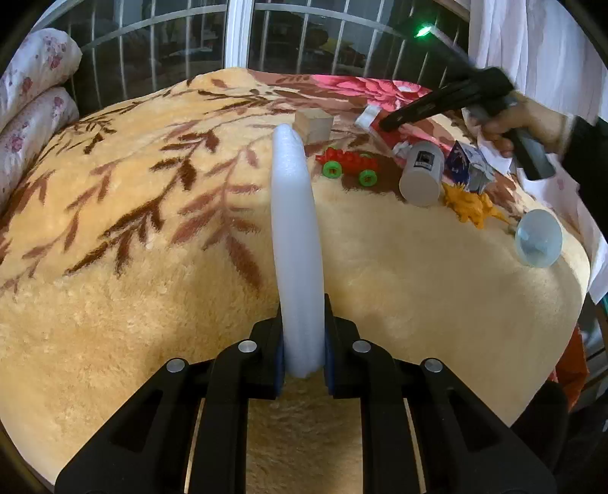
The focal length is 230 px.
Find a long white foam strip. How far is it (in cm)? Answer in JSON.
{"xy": [296, 235], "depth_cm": 8.9}
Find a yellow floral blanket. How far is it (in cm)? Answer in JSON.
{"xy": [151, 304], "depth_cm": 10.9}
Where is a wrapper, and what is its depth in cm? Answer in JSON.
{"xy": [368, 115], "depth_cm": 26.1}
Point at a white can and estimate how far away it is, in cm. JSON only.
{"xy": [422, 175], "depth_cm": 20.9}
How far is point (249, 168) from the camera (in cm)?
22.1
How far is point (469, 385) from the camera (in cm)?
9.2
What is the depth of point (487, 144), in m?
0.387
